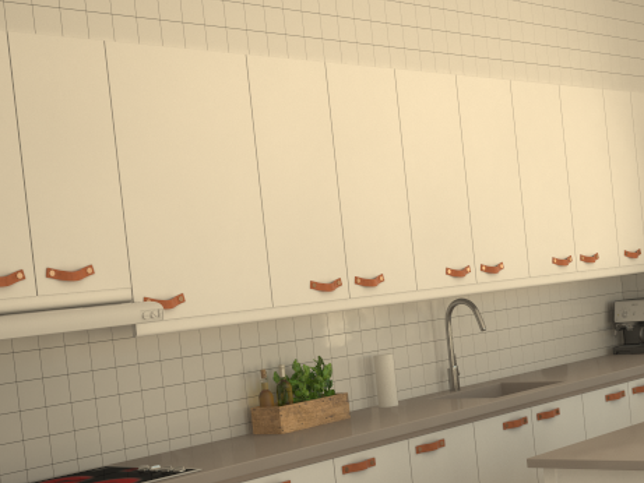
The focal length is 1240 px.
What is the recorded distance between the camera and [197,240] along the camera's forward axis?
14.2 feet

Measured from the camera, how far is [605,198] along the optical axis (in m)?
6.19

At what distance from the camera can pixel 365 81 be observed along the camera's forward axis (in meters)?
4.99

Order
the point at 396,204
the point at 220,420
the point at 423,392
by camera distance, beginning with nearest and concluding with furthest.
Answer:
the point at 220,420 → the point at 396,204 → the point at 423,392

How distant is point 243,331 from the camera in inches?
191

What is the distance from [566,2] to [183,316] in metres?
2.89

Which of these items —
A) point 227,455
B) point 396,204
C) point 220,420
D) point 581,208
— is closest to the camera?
point 227,455

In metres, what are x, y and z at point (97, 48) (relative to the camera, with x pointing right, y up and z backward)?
(-0.71, 0.61, -4.11)

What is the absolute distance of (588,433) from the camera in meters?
5.50

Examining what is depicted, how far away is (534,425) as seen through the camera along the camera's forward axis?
5.21m

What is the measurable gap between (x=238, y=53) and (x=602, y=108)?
2429 millimetres

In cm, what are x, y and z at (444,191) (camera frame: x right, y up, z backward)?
(52, 21, -528)

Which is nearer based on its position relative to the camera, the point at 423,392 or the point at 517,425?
the point at 517,425

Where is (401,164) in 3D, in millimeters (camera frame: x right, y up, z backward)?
(328, 317, -5101)

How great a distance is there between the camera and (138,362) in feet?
14.8

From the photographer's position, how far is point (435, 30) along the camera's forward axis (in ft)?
17.6

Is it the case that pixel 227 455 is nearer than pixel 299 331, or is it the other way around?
pixel 227 455

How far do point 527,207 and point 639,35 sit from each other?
1.51 metres

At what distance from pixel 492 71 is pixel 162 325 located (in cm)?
220

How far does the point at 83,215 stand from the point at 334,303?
1.13 metres

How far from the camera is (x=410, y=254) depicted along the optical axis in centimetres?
508

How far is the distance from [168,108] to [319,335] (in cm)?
130

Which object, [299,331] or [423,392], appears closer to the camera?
[299,331]
